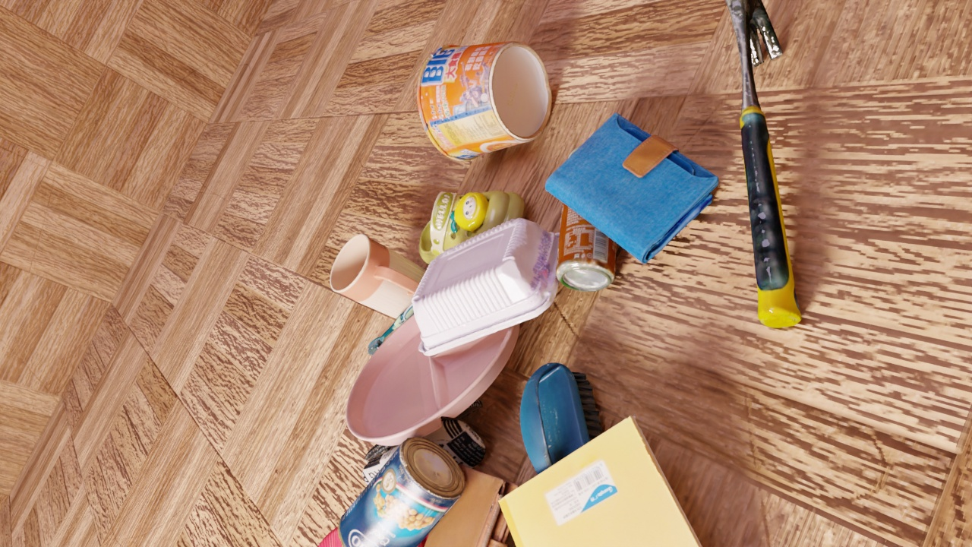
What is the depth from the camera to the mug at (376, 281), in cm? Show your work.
Edges: (336, 256), (413, 294)
Real span parallel to the image plane ~ 11.2 cm
Span in pixels = sqrt((413 - 336)**2 + (294 - 256)**2) = 86 px
Focal length ~ 700 px
Depth = focal length * real span / span in pixels = 700 * 11.2 / 86 = 91.2 cm
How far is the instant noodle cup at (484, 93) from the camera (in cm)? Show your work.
Edges: (417, 100), (551, 100)
Real span parallel to the image plane ~ 17.0 cm
Span in pixels = 551 - 417 = 134 px
Depth = focal length * real span / span in pixels = 700 * 17.0 / 134 = 88.8 cm
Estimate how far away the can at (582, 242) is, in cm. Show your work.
Edges: (568, 205), (568, 287)
Real span parallel to the image plane ~ 8.3 cm
Span in pixels = 287 - 205 = 82 px
Depth = focal length * real span / span in pixels = 700 * 8.3 / 82 = 70.9 cm
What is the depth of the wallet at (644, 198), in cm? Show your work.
Edges: (580, 146), (686, 226)
Real span parallel to the image plane ~ 12.6 cm
Span in pixels = sqrt((686 - 580)**2 + (226 - 146)**2) = 133 px
Depth = focal length * real span / span in pixels = 700 * 12.6 / 133 = 66.3 cm
